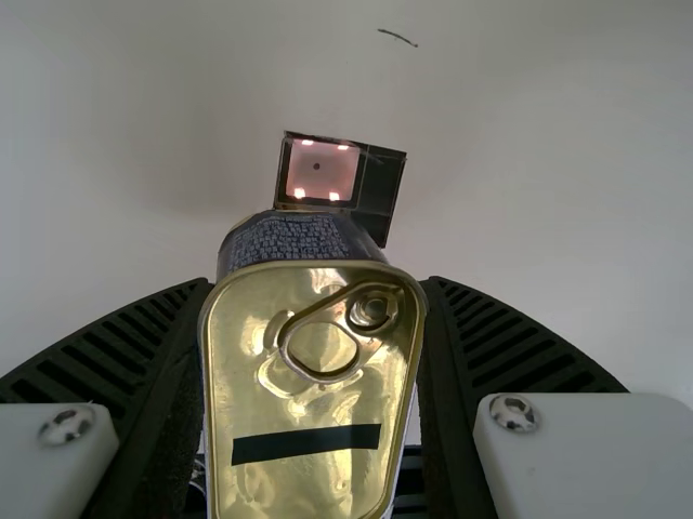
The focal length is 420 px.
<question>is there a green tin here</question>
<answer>No.</answer>
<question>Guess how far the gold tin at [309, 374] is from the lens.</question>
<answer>Looks like 107 mm.</answer>
